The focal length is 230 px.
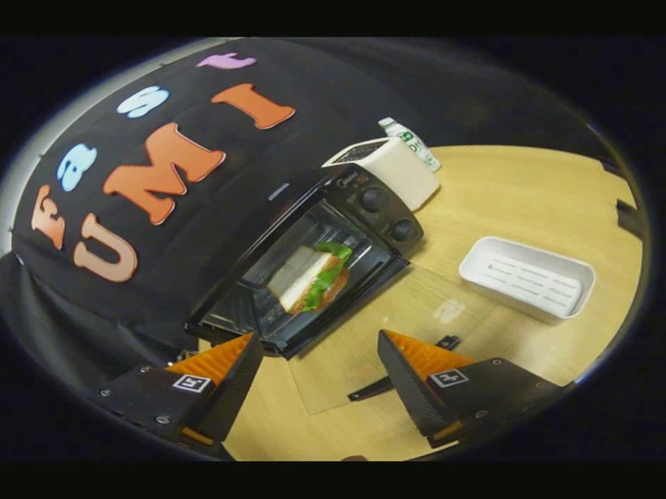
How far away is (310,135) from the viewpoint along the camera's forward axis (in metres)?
0.728

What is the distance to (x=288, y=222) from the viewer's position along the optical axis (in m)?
0.259

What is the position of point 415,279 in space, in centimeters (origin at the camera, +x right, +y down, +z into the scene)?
(11.9, 4.9, 31.1)

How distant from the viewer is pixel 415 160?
379 millimetres

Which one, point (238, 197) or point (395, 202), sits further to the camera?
point (238, 197)

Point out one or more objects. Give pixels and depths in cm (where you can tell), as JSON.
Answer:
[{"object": "white box-like appliance", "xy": [398, 170], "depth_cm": 37.1}, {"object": "small bottle", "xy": [415, 142], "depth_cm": 43.8}, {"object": "white rectangular tray", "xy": [526, 277]}, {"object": "toaster oven", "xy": [311, 256]}, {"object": "glass door", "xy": [367, 326]}]

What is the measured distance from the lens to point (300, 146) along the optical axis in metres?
0.732

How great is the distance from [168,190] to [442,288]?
0.843 meters

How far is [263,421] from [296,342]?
192mm

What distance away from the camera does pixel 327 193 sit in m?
0.263

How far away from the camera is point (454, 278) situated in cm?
26.6

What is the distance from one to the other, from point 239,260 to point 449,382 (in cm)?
25.3

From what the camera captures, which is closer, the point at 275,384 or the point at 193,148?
the point at 275,384

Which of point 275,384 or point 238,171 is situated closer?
point 275,384

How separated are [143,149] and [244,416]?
0.948 metres

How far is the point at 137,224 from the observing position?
1.960 feet

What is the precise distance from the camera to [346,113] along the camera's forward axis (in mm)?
732

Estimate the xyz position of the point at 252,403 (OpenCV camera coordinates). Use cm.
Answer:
(-15.0, 34.2, 32.2)
